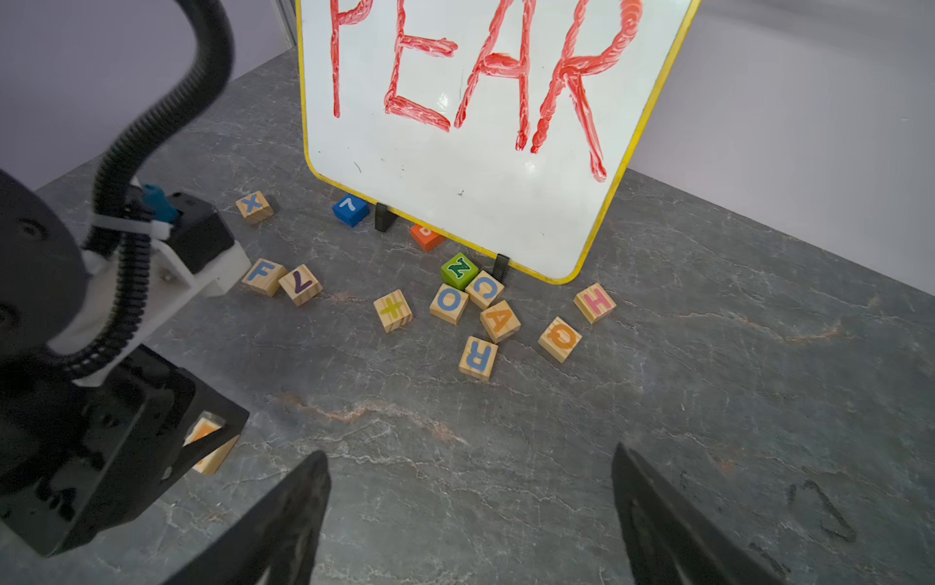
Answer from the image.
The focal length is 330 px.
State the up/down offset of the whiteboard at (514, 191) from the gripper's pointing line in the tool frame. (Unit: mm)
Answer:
22 up
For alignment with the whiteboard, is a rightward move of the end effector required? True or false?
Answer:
True.
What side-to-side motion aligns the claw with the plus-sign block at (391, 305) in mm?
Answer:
80 left
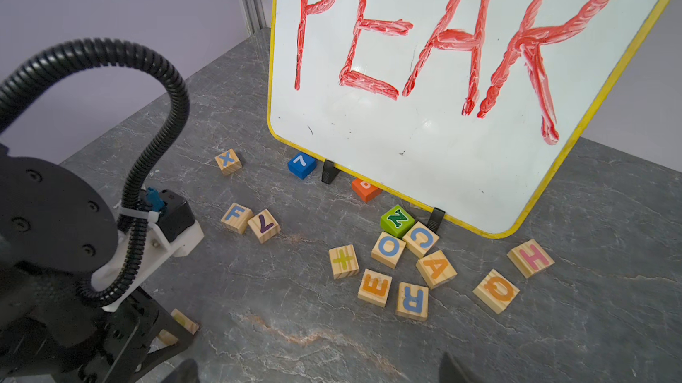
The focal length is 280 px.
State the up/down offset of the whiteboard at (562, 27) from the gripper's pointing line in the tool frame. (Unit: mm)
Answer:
117 up
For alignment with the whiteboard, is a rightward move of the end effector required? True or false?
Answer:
True.
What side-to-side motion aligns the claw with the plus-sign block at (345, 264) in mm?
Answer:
29 right
